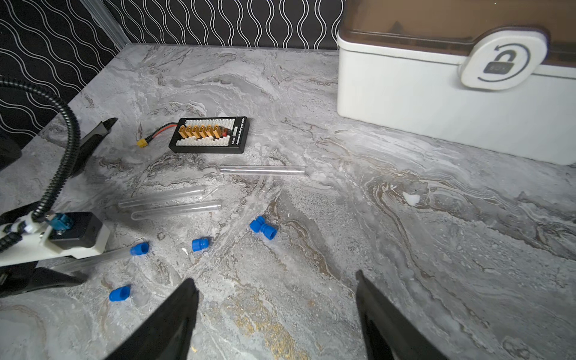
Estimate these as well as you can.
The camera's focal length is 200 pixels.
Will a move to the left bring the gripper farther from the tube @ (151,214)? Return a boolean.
False
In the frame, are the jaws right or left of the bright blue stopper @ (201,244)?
right
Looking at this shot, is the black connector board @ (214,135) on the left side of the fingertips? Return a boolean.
True
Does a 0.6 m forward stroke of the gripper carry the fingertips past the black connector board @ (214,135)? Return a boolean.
True
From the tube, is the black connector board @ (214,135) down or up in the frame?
up
